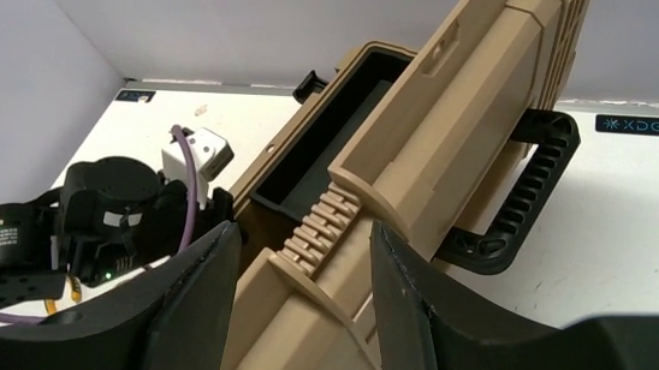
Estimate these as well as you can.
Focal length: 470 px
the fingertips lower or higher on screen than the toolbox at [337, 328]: higher
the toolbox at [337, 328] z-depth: 9.2 inches
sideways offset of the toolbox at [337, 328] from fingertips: right 0.5 inches
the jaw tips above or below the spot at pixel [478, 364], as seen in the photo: above
